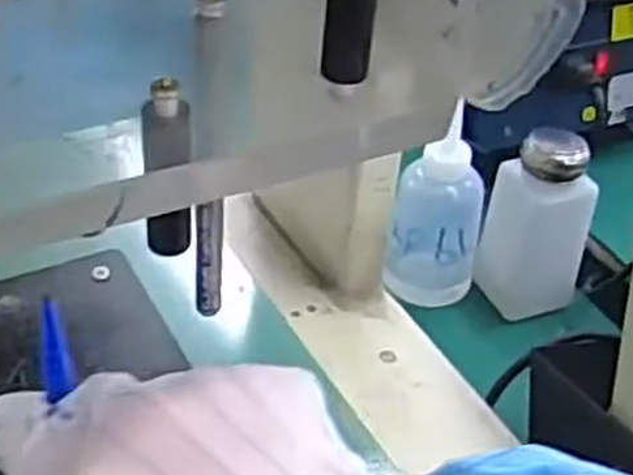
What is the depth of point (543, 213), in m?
0.622
